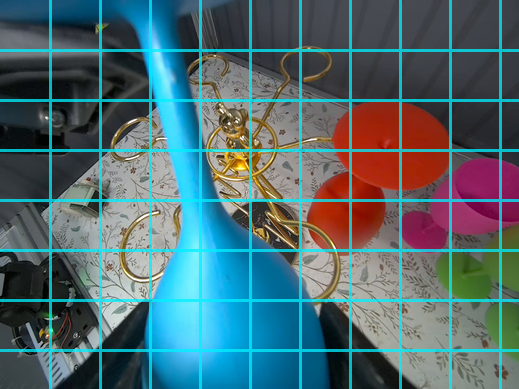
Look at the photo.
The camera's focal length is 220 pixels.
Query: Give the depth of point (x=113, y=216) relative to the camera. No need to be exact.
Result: 51 centimeters
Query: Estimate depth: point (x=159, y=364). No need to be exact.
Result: 6 centimeters
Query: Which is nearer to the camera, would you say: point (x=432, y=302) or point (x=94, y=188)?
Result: Point (x=432, y=302)
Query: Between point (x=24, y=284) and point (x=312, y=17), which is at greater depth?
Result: Point (x=312, y=17)
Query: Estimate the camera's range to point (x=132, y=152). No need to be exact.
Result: 59 centimeters
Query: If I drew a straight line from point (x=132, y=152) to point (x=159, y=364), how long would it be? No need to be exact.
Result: 65 centimeters
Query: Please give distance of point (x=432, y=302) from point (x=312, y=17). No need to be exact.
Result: 59 centimeters
